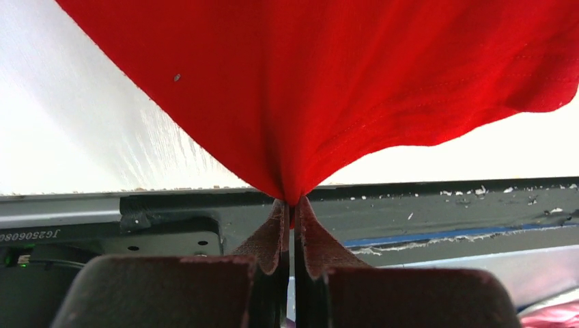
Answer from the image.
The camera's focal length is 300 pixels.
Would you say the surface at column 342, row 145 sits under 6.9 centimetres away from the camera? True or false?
False

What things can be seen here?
There is a red piece of fabric, dark gripper fingers, a white surface with a dark edge, a dark cable, and some pinkish material in the bottom right corner.

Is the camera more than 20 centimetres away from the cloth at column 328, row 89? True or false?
False

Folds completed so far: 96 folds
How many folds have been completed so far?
96 folds

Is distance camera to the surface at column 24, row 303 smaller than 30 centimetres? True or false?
True

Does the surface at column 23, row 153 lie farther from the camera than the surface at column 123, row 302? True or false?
True

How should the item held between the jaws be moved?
Lift slowly, keeping a firm pinch.

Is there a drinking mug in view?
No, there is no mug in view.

